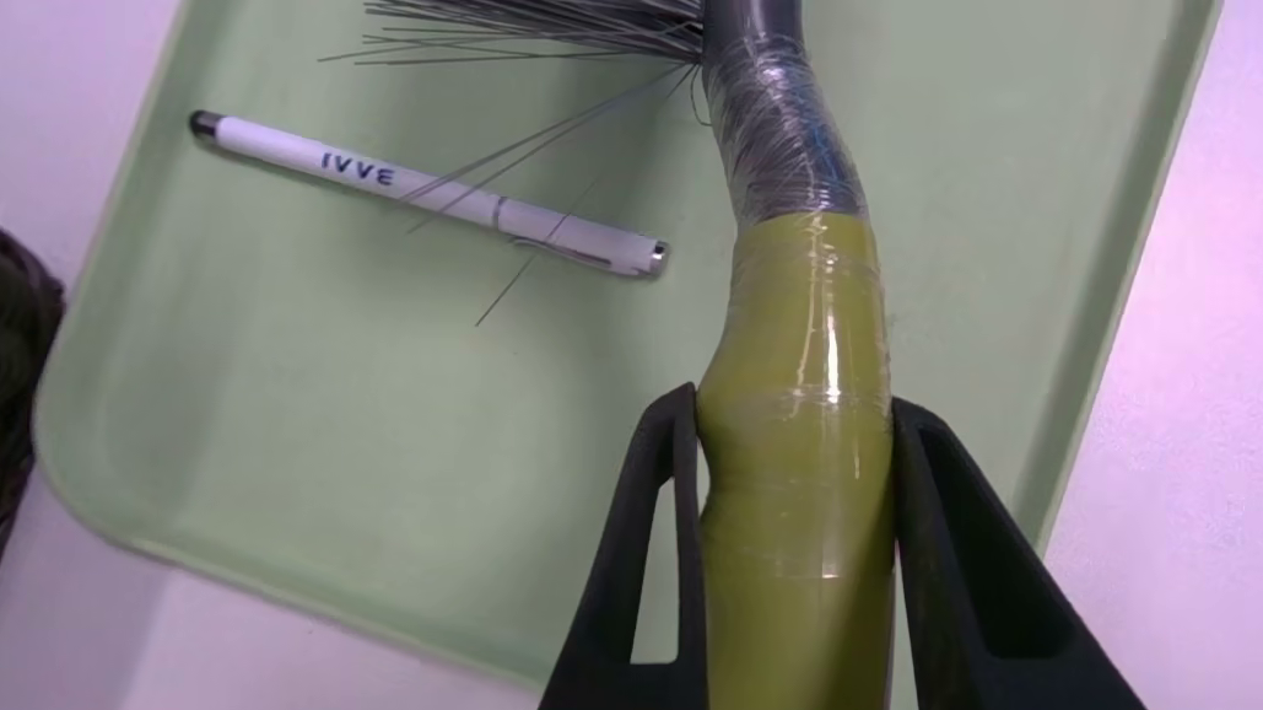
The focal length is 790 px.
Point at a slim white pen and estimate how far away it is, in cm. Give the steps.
Location: (427, 193)
Edge pixels: (189, 118), (661, 264)
Apparent size = √((661 − 189)² + (264 − 118)²) = 494 px
Physical size ≈ 13.9 cm
Depth = focal length × physical size / apparent size = 790 × 13.9 / 494 = 22.2 cm
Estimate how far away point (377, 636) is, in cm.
21.7
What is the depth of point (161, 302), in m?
0.221
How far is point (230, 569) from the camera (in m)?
0.214
